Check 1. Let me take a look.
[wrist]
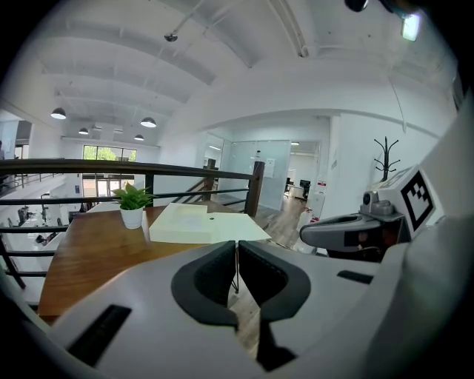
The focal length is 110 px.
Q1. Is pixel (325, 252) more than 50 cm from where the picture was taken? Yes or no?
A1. yes

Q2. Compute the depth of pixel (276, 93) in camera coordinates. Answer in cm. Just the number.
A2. 159

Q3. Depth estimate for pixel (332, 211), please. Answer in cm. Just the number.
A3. 131

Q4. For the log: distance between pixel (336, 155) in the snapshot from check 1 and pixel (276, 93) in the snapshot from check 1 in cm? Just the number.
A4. 152

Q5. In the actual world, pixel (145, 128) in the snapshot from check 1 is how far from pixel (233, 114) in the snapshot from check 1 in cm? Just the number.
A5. 468

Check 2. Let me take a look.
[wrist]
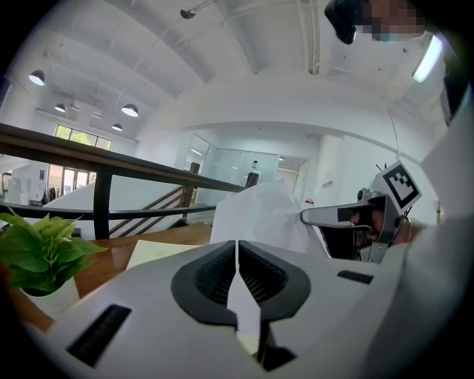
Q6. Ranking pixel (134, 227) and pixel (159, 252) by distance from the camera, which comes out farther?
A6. pixel (134, 227)

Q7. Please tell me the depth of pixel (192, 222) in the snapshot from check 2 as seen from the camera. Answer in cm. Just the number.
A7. 239

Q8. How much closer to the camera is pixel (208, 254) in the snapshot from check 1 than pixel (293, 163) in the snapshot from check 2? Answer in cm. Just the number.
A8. 344

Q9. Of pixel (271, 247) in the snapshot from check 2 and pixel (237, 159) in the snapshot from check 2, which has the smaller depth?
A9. pixel (271, 247) in the snapshot from check 2

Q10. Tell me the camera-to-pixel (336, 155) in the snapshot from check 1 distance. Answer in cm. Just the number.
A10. 151

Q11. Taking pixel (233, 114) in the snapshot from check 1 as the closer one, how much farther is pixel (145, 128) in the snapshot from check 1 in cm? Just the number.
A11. 182

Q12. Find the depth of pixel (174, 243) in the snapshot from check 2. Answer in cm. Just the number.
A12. 38

